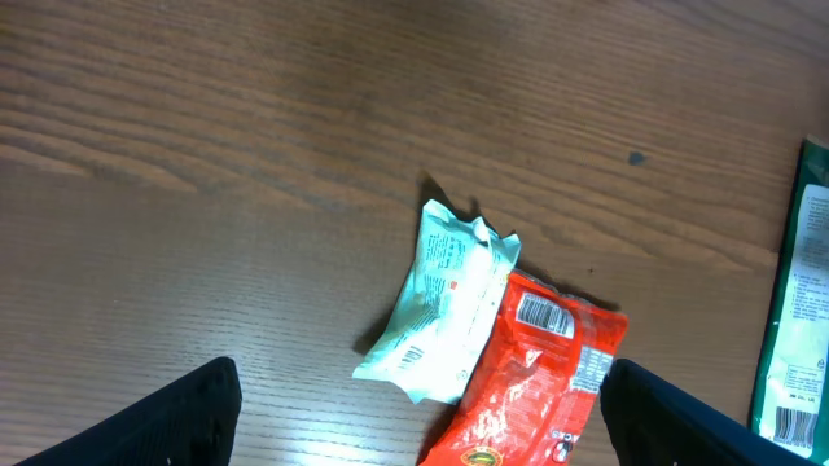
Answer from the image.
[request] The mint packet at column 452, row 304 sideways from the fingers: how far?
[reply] Right by 2.3 cm
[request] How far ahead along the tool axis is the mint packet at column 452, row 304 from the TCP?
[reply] 15.5 cm
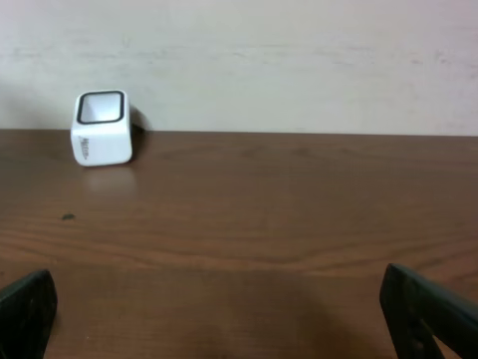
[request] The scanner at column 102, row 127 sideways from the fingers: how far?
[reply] Left by 17.0 cm
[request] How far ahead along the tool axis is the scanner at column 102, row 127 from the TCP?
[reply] 40.0 cm
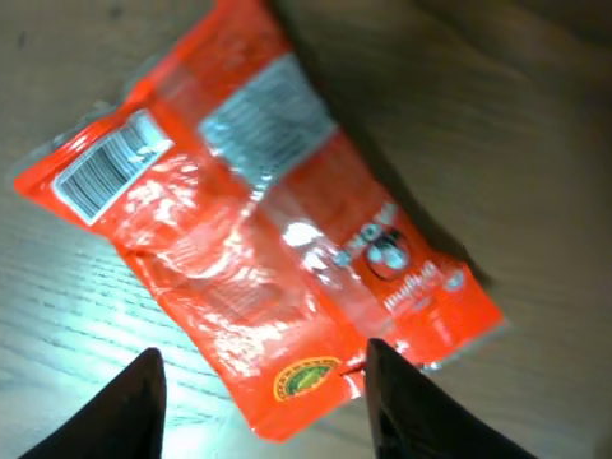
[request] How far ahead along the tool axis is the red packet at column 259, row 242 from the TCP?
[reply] 5.9 cm
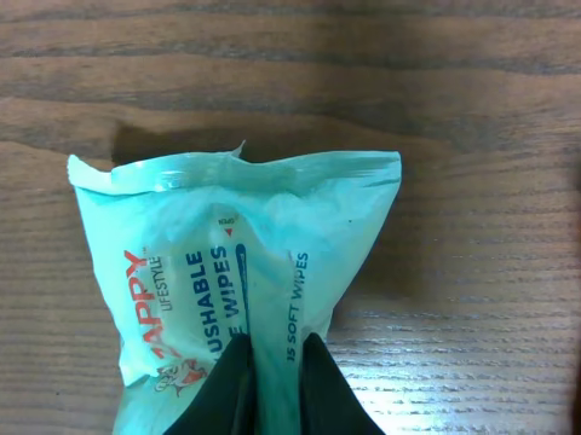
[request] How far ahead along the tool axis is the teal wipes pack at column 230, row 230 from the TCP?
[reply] 2.6 cm
